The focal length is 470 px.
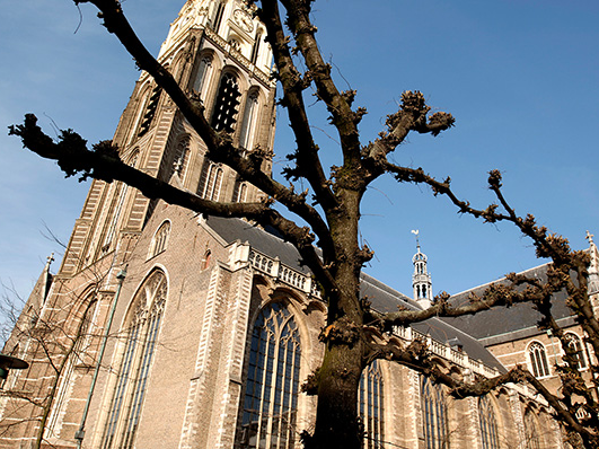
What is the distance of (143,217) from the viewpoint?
24.1 m

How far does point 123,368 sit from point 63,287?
10764 mm

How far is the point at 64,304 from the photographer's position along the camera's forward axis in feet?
78.3

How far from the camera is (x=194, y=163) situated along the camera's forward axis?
92.9 ft

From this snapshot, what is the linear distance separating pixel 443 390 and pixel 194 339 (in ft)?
40.5

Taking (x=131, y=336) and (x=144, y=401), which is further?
(x=131, y=336)

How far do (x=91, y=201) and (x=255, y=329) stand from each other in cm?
2069

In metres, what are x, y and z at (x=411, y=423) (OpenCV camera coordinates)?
(4.10, 7.31, 17.09)

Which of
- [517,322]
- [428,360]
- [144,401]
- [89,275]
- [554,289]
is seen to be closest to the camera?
[428,360]

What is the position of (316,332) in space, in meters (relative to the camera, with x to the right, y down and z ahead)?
(0.57, 3.65, 15.78)

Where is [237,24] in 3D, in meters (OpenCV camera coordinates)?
(-5.14, -16.61, 38.73)

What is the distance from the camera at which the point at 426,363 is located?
4131 millimetres

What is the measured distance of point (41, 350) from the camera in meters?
21.3

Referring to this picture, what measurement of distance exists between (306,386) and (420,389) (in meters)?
16.2

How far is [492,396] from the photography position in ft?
73.7

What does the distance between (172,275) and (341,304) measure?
13.7 meters

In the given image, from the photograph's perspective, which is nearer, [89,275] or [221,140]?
[221,140]

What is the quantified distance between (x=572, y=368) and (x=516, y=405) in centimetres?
1816

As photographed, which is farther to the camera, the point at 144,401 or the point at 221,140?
the point at 144,401

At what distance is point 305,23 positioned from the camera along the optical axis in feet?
15.0

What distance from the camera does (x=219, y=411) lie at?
38.8 ft

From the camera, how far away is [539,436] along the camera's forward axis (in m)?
23.8

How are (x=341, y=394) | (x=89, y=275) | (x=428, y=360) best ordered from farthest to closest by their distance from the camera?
(x=89, y=275), (x=428, y=360), (x=341, y=394)
